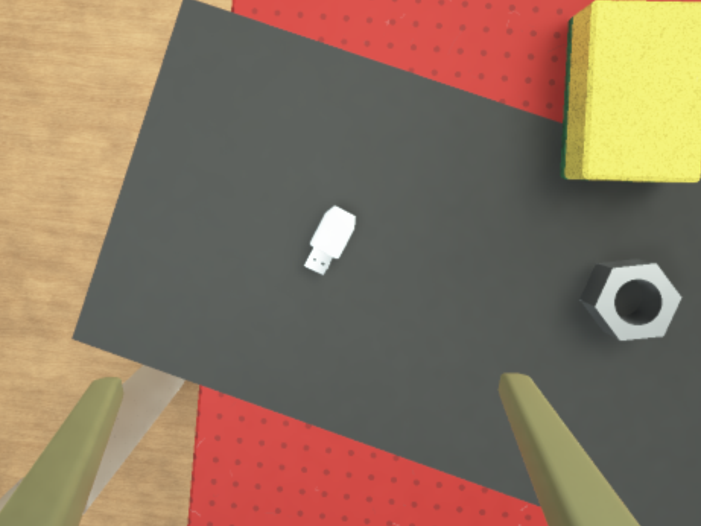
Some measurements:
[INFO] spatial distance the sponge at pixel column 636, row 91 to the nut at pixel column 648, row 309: 12 cm
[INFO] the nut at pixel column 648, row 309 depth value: 34 cm
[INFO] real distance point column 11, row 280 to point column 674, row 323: 127 cm
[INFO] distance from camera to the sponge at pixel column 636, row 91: 30 cm
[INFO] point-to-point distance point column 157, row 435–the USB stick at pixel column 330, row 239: 111 cm
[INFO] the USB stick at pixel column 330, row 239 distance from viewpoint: 33 cm
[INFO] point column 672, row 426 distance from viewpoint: 36 cm
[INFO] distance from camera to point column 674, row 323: 35 cm
